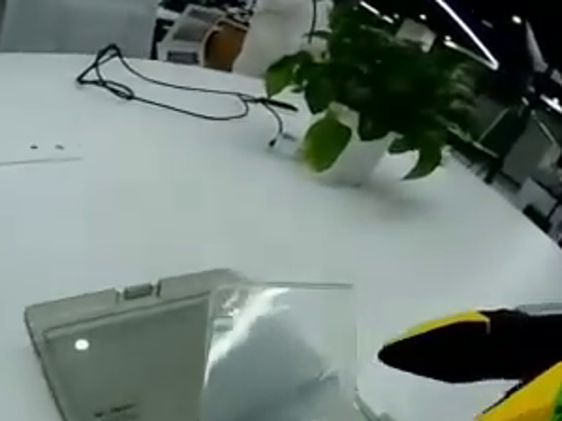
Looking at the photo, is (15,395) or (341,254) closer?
(15,395)

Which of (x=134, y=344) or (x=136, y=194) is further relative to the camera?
(x=136, y=194)

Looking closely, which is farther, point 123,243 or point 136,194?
point 136,194

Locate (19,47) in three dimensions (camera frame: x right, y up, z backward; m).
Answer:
(-0.630, 0.448, -0.777)

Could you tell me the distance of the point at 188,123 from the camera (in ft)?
2.146

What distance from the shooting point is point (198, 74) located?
104.0 cm

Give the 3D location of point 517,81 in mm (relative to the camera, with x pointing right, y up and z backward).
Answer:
(1245, 762, -1791)

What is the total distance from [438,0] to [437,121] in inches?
203.14

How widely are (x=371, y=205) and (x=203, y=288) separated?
0.435 metres

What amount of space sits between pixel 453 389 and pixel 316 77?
471 mm

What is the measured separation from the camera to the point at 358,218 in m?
0.579

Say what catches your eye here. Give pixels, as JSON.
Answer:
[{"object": "clear divider", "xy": [275, 414]}]

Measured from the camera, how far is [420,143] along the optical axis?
60.9 cm

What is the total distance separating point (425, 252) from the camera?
586mm

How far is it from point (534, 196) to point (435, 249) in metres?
5.076

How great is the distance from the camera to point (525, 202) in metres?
4.665

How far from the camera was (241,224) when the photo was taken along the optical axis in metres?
0.430

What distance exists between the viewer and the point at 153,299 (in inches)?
9.85
